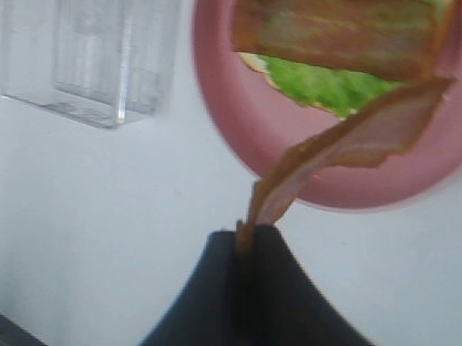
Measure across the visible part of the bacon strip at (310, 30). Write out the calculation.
Physical size ≈ 12.4 cm
Endpoints: (232, 24), (434, 42)
Size in pixels = √((434 - 232)² + (42 - 24)²) = 203 px
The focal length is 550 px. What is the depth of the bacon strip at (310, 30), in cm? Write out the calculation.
Distance from the camera = focal length · physical size / size in pixels = 550 · 12.4 / 203 = 33.6 cm
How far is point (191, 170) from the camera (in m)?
0.430
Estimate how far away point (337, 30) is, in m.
0.326
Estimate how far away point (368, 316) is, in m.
0.362
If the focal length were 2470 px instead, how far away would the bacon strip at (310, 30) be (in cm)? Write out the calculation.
Distance from the camera = focal length · physical size / size in pixels = 2470 · 12.4 / 203 = 150.9 cm
